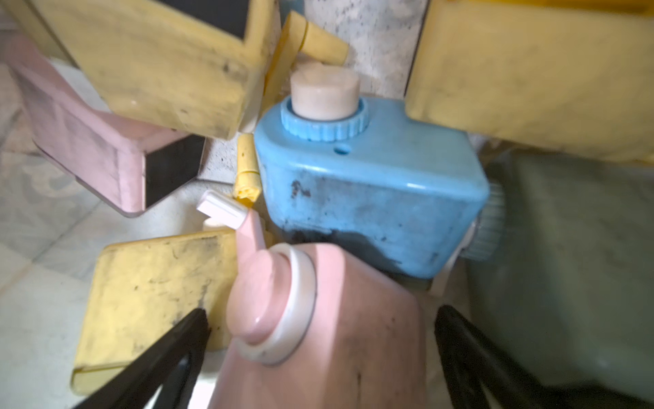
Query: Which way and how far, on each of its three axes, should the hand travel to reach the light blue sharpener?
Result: 1.7 cm right; 6.0 cm up; 0.3 cm forward.
